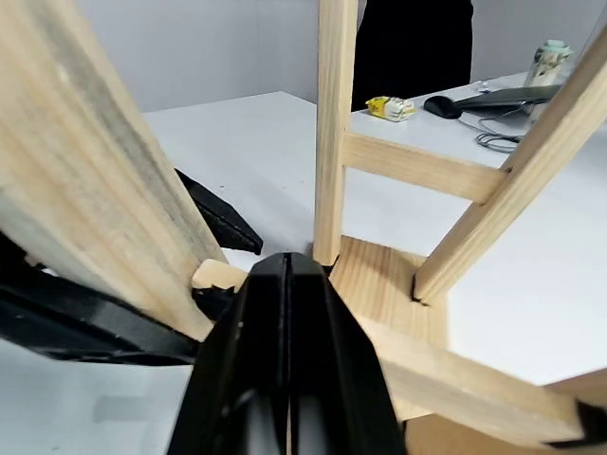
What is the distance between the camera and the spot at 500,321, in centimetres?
26.0 cm
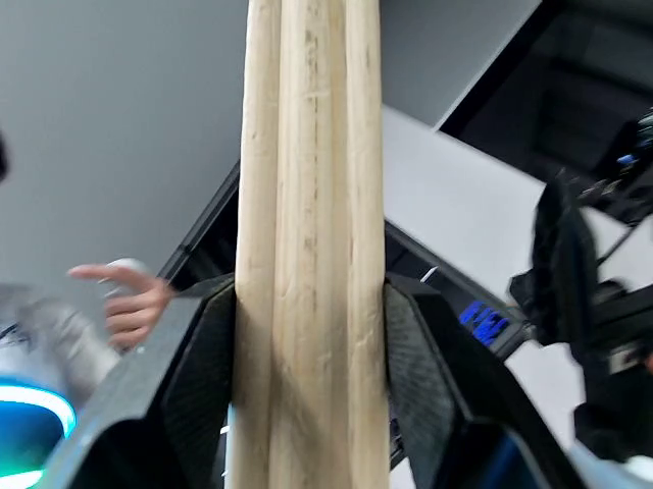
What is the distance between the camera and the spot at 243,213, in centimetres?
9.1 cm
